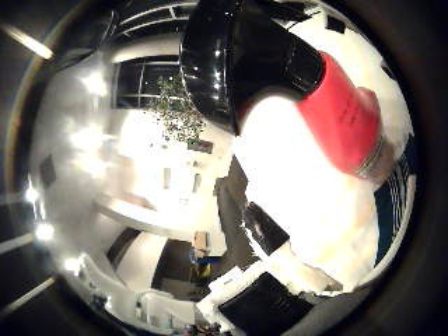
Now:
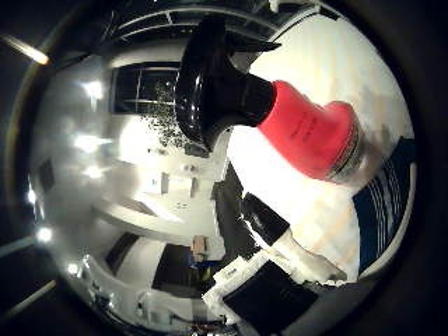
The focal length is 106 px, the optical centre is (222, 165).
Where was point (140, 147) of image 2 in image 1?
[142, 142]
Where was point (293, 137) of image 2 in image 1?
[341, 120]
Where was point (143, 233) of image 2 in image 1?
[144, 228]
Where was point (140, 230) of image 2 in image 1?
[141, 225]
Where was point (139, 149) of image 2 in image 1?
[140, 143]
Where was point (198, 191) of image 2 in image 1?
[200, 186]
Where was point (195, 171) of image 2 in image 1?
[197, 166]
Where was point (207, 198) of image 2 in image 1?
[210, 193]
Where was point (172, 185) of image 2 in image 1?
[175, 180]
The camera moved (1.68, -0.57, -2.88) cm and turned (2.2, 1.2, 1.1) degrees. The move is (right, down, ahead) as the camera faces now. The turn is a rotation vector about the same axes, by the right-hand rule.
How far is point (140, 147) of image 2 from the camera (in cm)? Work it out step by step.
Same point in image 1: (142, 142)
Lens distortion: too large to triangulate
Depth ≈ 273.8 cm
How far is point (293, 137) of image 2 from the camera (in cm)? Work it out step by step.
Same point in image 1: (341, 120)
Lens distortion: too large to triangulate
Depth ≈ 6.7 cm
